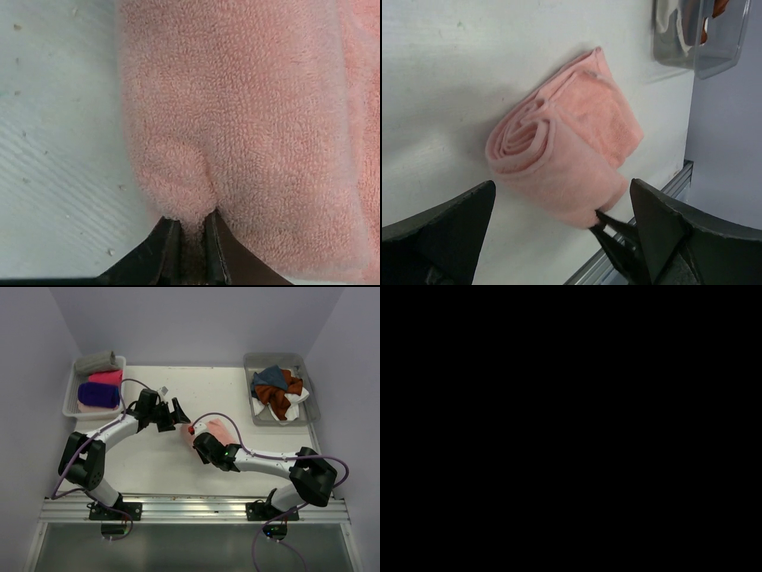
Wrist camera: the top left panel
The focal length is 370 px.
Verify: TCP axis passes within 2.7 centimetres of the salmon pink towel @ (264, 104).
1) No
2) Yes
1
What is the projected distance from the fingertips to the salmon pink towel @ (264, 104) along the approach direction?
15 millimetres
